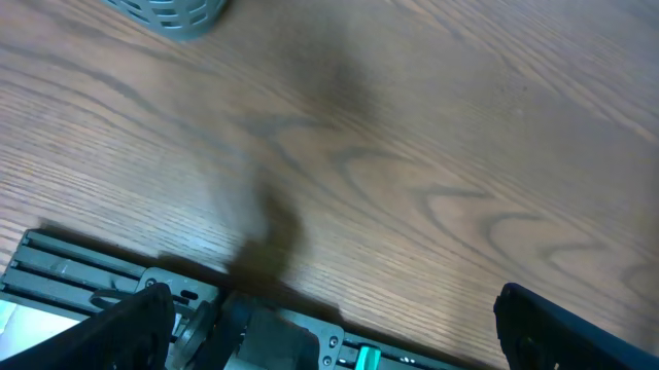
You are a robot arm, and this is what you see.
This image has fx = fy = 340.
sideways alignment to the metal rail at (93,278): left by 21 cm
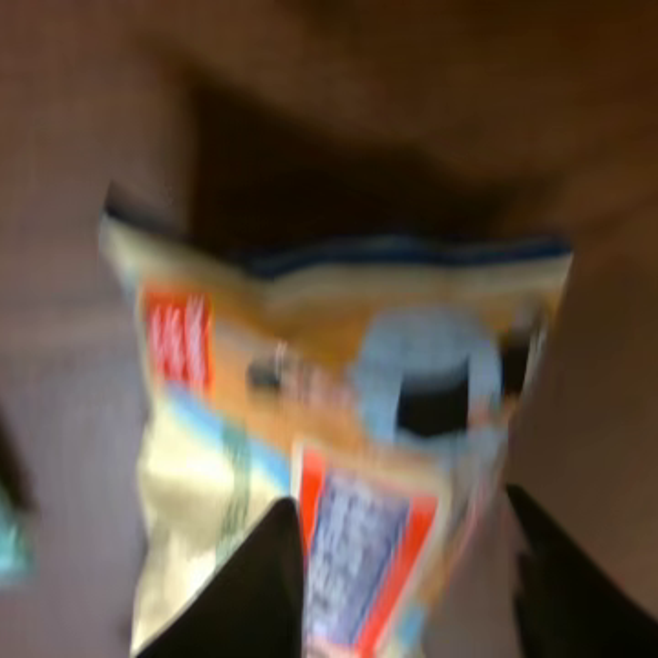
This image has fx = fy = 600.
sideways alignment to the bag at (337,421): left by 1 cm
